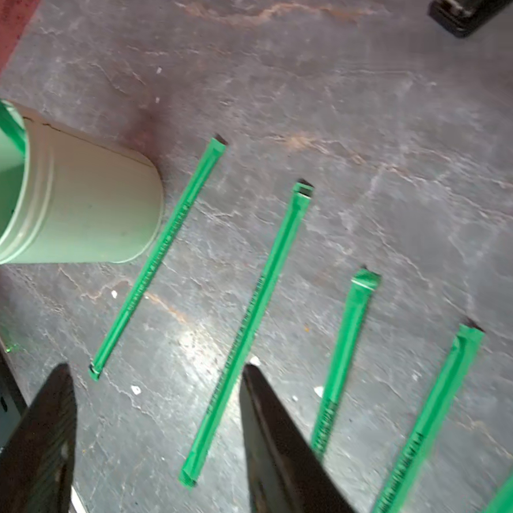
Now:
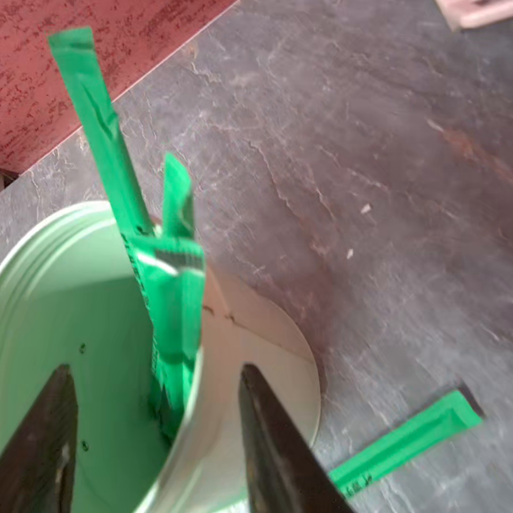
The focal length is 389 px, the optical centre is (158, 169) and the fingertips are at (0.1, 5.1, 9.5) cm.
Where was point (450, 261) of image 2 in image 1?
[201, 77]
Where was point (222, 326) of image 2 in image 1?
[42, 128]
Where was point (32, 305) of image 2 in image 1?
out of view
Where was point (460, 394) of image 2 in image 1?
[215, 139]
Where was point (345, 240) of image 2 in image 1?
[153, 94]
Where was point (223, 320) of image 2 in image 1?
[42, 125]
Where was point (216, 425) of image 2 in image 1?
[48, 165]
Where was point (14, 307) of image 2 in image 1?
out of view
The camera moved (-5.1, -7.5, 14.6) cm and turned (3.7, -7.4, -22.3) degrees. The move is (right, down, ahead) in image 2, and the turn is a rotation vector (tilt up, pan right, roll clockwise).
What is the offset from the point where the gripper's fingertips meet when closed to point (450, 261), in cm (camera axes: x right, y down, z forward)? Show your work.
Match in image 1: (201, 77)
Lens distortion: small
With the camera's turn undone = (201, 77) rotated by (-3.7, 7.4, 22.3) degrees = (279, 134)
Parallax in x = 279 - 450 = -171 px
Pixels from centre = 279 - 158 = 121 px
Depth = (focal length × move right - pixels from centre × move ahead) / parallax = (389 × (-5.1) - 121 × 14.6) / (-171) = (-1983.9 - 1766.6) / (-171) = -3750.5 / (-171) = 21.9 cm
Right of the camera ≈ 16.5 cm
Down from the camera ≈ 4.9 cm
Offset = (right, down, depth) - fingertips = (16.5, 4.9, 21.9) - (0.1, 5.1, 9.5) = (16.4, -0.2, 12.4) cm
If I closed now, would that point be between the fingertips? no
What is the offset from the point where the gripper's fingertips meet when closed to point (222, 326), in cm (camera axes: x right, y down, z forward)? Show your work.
Match in image 1: (42, 128)
Lens distortion: small
With the camera's turn undone = (42, 128) rotated by (-3.7, 7.4, 22.3) degrees = (113, 123)
Parallax in y = 123 - 326 = -203 px
Pixels from centre = 123 - 169 = -46 px
Depth = (focal length × move down - pixels from centre × move ahead) / parallax = (389 × (-7.5) - (-46) × 14.6) / (-203) = (-2917.5 - (-671.6)) / (-203) = -2245.9 / (-203) = 11.1 cm
Right of the camera ≈ 1.8 cm
Down from the camera ≈ 4.2 cm
Offset = (right, down, depth) - fingertips = (1.8, 4.2, 11.1) - (0.1, 5.1, 9.5) = (1.7, -0.9, 1.6) cm
If I closed now, would that point be between the fingertips? no
